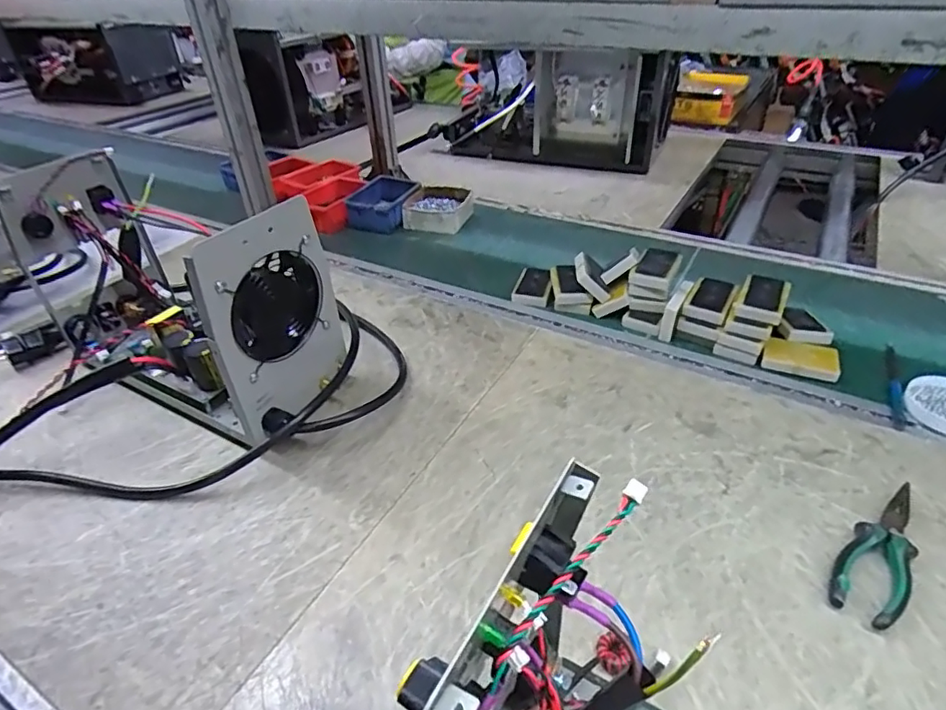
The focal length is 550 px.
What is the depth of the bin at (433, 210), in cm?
103.5
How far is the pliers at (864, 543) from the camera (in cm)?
47.5
